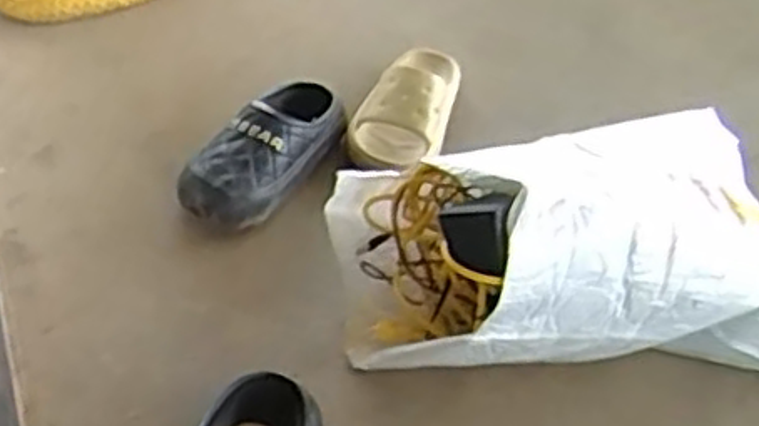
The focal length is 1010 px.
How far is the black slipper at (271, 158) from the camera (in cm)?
110.7
